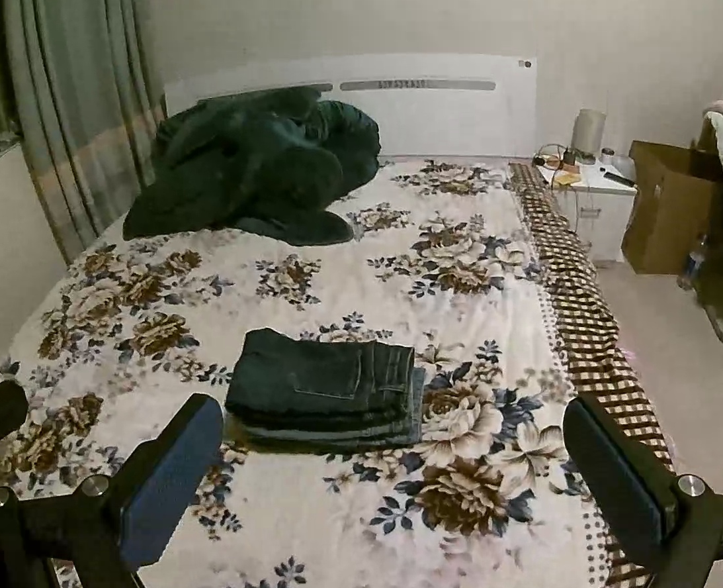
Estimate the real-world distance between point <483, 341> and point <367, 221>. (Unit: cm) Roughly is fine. 57cm
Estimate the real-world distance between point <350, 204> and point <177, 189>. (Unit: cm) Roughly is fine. 60cm
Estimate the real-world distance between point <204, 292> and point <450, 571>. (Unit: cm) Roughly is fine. 92cm
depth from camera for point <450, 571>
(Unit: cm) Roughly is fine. 56cm
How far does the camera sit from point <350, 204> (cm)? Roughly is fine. 136cm
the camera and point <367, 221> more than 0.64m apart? yep
